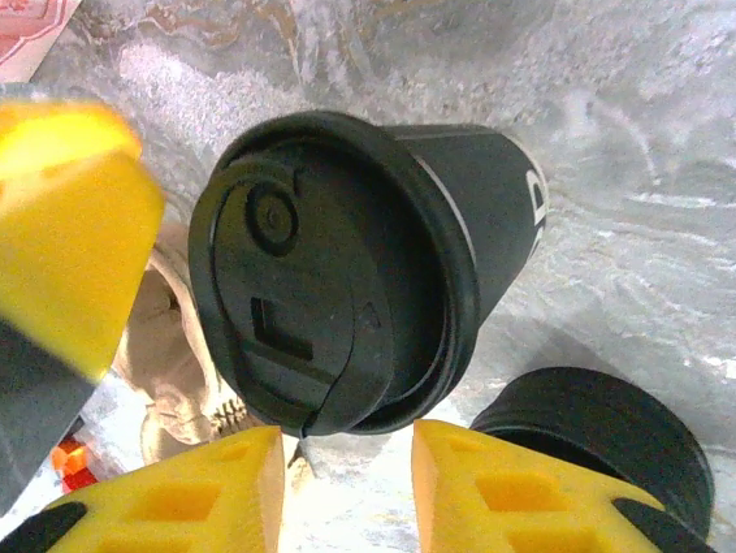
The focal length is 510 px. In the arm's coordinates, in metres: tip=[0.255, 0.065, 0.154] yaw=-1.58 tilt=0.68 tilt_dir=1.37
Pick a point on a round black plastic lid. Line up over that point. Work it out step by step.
Round black plastic lid: pixel (584, 417)
Spot straight below the gripper: (438, 367)
Offset right in the picture ~ 0.019 m
Offset up in the picture ~ -0.051 m
Picture right, in the arm's axes = (cos(yaw), sin(yaw)) = (cos(-1.58), sin(-1.58)) = (-0.009, -1.000)
Picture up, in the arm's axes = (-sin(yaw), cos(yaw)) = (1.000, -0.009)
Move = offset right * picture right + offset up * picture up = 0.019 * (-0.009, -1.000) + (-0.051) * (1.000, -0.009) = (-0.051, -0.019) m
New position = tip + move = (0.255, 0.065) + (-0.051, -0.019) = (0.204, 0.046) m
Distance to move = sqrt((-0.051)**2 + (-0.019)**2) = 0.054 m
Lined up already (within 0.02 m)? 0.054 >= 0.02, so no
